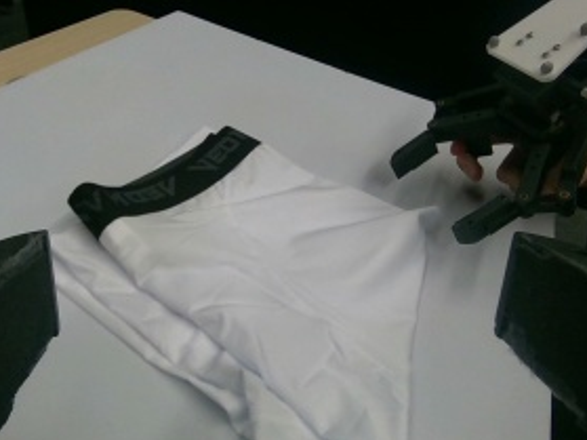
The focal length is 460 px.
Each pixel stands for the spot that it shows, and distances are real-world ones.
A straight line from point (320,154) to point (163,333) would be 240 millimeters long.
In the real scene, point (451,289) and point (320,30) are separated by 863 millimeters, point to point.
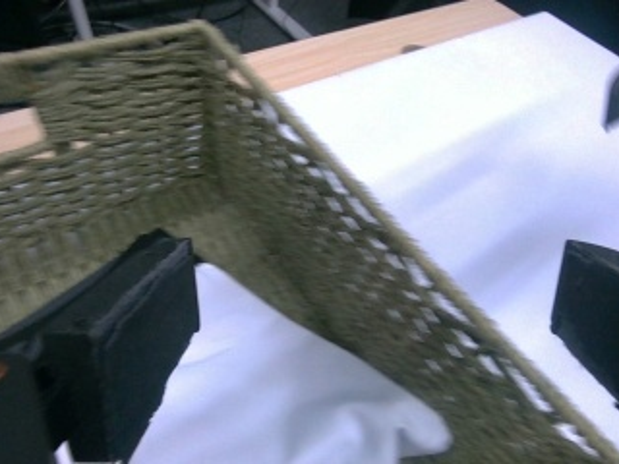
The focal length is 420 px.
A straight line from point (590,198) to point (548,445) would be 294 millimeters long.
In the real scene, point (490,362) and point (132,145) are separated by 231 millimeters, point to point.
